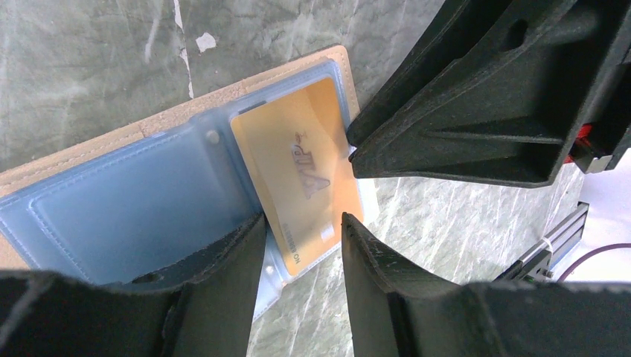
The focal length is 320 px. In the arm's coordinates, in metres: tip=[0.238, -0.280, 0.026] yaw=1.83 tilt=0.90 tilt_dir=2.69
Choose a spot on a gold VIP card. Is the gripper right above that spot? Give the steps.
Gold VIP card: at (290, 137)
Going straight down, the gripper lands at: (292, 214)
Error right in the image ≈ -0.001 m
Error up in the image ≈ 0.036 m
Image right, in the arm's axes = (cos(yaw), sin(yaw)) = (cos(1.83), sin(1.83)) = (-0.256, 0.967)
Image up, in the arm's axes = (-sin(yaw), cos(yaw)) = (-0.967, -0.256)
Move = error right × image right + error up × image up = -0.001 × (-0.256, 0.967) + 0.036 × (-0.967, -0.256) = (-0.035, -0.010) m
New position = tip + move = (0.238, -0.280) + (-0.035, -0.010) = (0.203, -0.290) m
Length of the move = √((-0.035)² + (-0.010)²) = 0.036 m
Lined up (within 0.02 m)? 0.036 ≥ 0.02, so no
